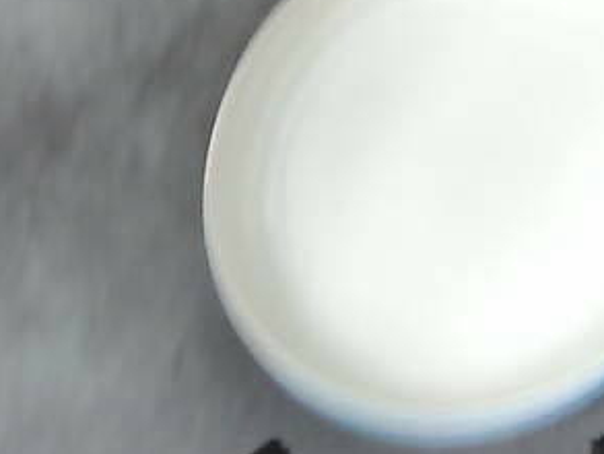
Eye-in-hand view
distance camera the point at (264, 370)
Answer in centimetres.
38.0 cm
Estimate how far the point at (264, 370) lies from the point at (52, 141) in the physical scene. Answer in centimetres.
18.1 cm
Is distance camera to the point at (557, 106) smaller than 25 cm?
nope
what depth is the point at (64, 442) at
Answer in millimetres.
416 mm
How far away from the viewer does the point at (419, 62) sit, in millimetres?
380 mm
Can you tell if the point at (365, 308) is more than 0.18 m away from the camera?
yep
